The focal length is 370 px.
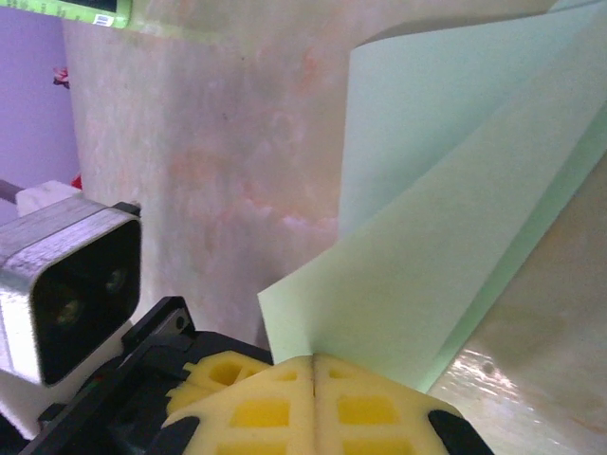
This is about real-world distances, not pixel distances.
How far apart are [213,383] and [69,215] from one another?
7.3 cm

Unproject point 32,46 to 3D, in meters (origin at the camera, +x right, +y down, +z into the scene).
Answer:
(-0.427, -0.283, 0.570)

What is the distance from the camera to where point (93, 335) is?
114 millimetres

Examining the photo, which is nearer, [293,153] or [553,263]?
[553,263]

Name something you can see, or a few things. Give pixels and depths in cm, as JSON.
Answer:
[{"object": "curling paper", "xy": [446, 238], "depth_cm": 8.8}]

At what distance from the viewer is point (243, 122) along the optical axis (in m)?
0.171

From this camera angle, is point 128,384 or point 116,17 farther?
point 116,17

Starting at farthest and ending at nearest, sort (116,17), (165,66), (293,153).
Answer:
(116,17) → (165,66) → (293,153)

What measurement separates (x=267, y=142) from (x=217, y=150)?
0.159 feet

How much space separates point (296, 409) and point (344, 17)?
11.2cm

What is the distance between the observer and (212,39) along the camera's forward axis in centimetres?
18.5

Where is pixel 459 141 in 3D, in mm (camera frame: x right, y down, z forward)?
(37, -21, 89)

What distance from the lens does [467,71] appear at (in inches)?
3.49

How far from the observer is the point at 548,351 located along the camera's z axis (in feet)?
0.269

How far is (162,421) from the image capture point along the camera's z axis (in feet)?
0.385

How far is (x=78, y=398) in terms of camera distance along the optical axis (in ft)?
0.414

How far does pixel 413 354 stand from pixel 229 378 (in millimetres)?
73

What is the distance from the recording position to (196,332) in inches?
7.39
